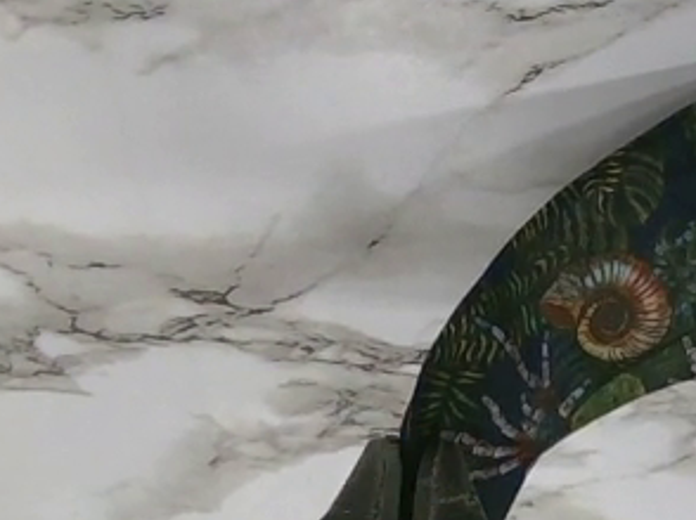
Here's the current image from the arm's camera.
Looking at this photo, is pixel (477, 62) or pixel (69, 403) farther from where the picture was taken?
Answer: Pixel (69, 403).
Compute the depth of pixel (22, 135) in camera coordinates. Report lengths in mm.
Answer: Approx. 209mm.
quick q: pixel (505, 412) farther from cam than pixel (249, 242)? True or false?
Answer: False.
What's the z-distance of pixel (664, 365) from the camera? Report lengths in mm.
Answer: Approx. 173mm.
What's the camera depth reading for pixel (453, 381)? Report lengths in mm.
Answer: Approx. 159mm.
